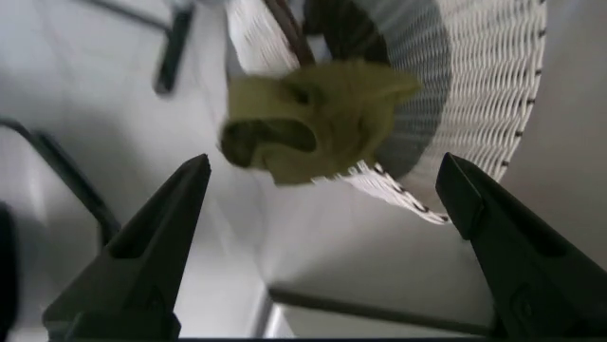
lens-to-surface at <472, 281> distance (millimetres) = 984
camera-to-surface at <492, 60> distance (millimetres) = 431
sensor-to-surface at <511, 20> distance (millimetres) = 399
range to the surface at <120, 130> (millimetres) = 636
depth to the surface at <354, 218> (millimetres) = 836
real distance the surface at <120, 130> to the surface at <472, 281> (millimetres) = 1085
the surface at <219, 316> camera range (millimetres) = 720
